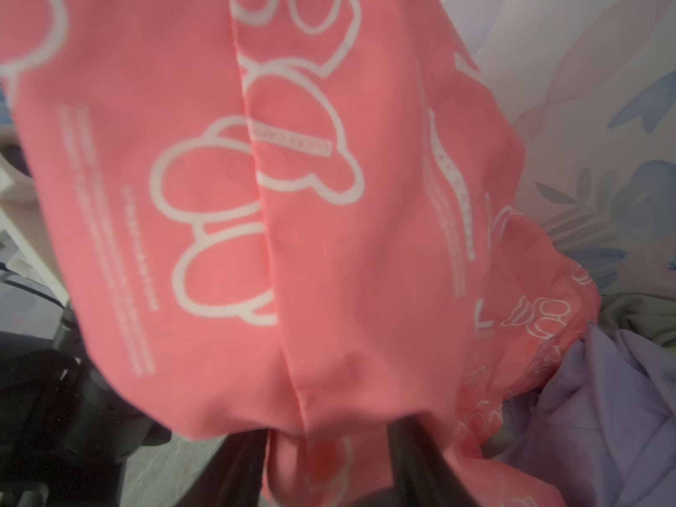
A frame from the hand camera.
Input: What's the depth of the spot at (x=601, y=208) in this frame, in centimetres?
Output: ~32.1 cm
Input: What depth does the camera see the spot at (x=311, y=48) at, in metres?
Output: ~0.069 m
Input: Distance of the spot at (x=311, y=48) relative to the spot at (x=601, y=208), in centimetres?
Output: ~38.7 cm
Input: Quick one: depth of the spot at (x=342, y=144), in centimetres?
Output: ~7.1 cm
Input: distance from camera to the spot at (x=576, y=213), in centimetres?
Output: ~33.6 cm
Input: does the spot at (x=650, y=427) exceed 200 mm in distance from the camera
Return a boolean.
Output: true
